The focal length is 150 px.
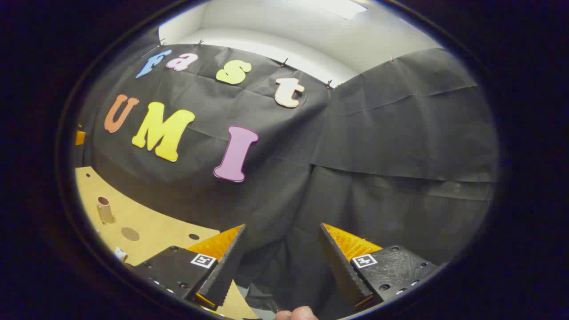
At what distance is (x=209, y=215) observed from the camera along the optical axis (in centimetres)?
65.9

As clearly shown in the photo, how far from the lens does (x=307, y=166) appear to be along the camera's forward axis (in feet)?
2.864

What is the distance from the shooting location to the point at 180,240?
1.318 ft

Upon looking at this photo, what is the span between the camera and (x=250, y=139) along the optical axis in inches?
28.97

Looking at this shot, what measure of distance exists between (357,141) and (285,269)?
38.93 inches

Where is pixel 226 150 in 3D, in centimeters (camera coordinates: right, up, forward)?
(-30.2, 8.1, 69.1)

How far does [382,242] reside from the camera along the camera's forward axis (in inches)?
14.04

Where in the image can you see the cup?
[105, 208]

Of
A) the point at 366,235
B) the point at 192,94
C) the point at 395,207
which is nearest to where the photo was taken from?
the point at 395,207

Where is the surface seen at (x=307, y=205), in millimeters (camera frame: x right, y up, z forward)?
(129, -267, 781)

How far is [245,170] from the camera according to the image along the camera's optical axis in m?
0.741

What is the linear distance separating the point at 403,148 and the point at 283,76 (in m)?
0.950

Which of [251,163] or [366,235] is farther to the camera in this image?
[251,163]

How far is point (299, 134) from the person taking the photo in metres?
0.883

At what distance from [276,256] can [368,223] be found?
2.307 feet

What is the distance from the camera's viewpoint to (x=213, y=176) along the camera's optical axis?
0.668m

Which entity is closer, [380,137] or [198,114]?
[380,137]

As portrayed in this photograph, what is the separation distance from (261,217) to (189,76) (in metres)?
1.141
